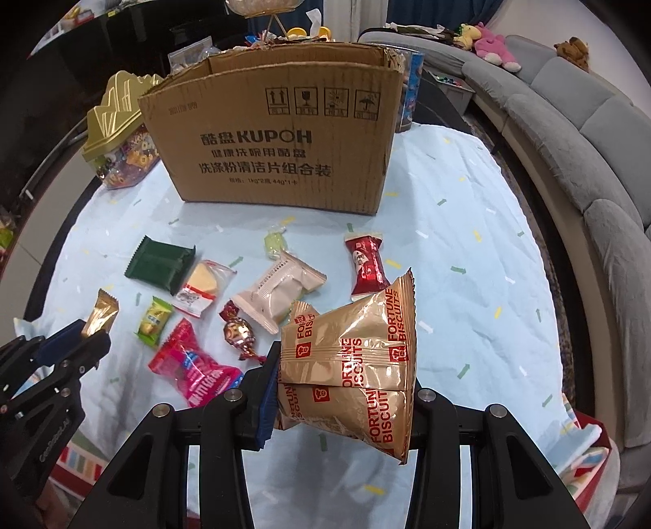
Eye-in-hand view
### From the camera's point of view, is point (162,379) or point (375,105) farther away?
point (162,379)

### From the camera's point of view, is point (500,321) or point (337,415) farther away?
point (500,321)

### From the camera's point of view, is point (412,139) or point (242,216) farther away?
point (412,139)

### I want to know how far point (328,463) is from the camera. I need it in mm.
144

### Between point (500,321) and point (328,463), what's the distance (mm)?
190

